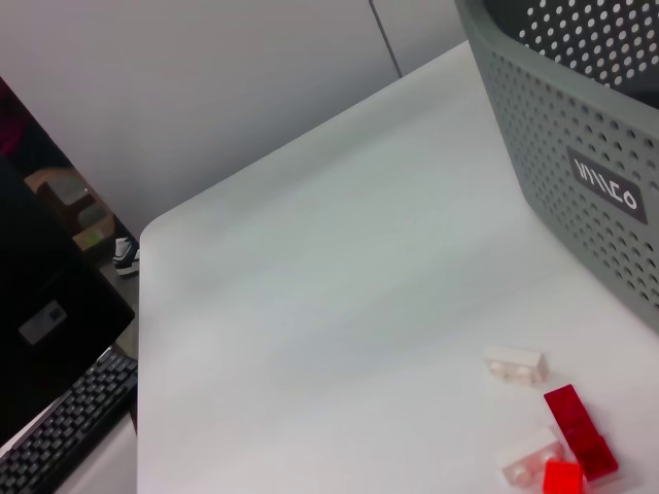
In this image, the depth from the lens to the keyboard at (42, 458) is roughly 76.4 centimetres.
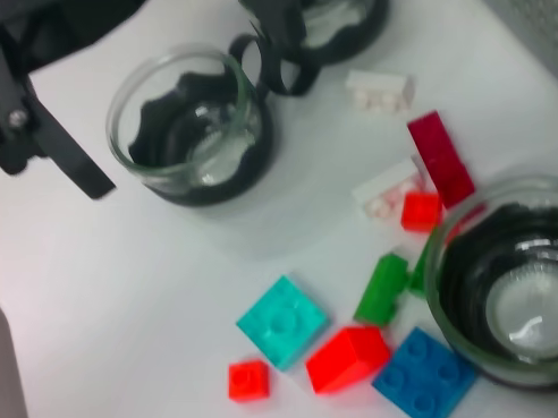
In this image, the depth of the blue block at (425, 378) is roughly 26.9 centimetres.
